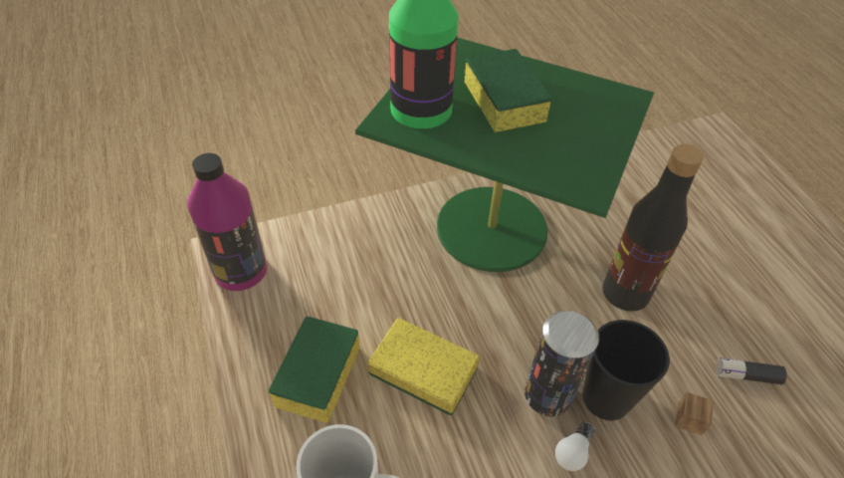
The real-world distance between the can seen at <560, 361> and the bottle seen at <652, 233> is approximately eighteen centimetres.
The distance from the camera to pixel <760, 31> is two hundred forty-three centimetres.
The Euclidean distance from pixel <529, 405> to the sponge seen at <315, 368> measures twenty-four centimetres.
